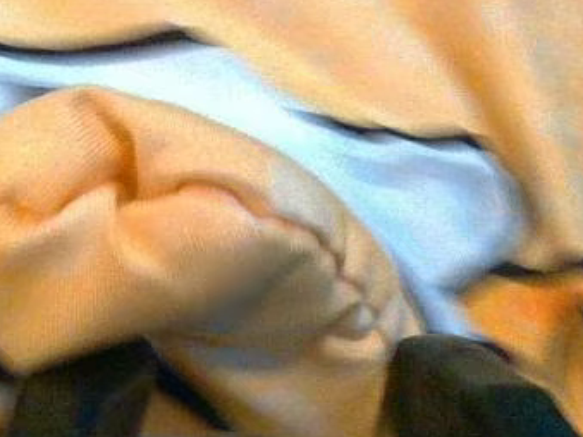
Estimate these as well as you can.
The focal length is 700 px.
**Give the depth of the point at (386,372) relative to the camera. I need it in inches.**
about 4.0 in

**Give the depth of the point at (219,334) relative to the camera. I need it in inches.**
about 3.4 in

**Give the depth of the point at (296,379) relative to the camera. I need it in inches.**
about 3.8 in

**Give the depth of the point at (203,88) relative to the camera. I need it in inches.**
about 6.8 in

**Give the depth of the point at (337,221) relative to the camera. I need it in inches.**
about 3.6 in

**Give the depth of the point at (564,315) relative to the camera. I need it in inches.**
about 8.4 in

